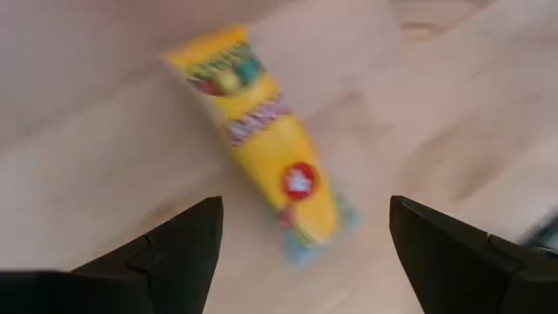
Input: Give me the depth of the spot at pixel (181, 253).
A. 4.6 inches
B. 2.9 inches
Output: B. 2.9 inches
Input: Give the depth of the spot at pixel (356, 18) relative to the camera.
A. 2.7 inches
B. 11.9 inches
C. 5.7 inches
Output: C. 5.7 inches
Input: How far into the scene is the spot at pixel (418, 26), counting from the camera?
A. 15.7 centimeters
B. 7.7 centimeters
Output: A. 15.7 centimeters
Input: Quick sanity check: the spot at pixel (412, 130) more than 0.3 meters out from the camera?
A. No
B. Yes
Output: A. No
